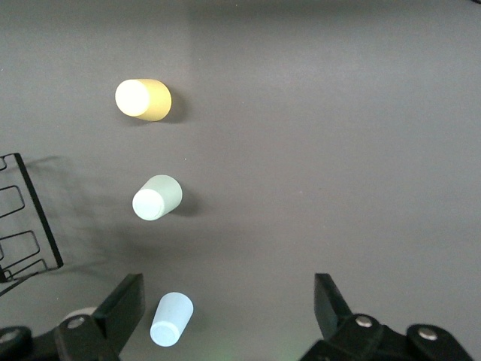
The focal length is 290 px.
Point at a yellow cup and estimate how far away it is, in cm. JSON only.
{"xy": [144, 99], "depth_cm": 46.1}
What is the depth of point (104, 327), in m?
0.114
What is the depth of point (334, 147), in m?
0.545
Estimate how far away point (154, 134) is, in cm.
55.3
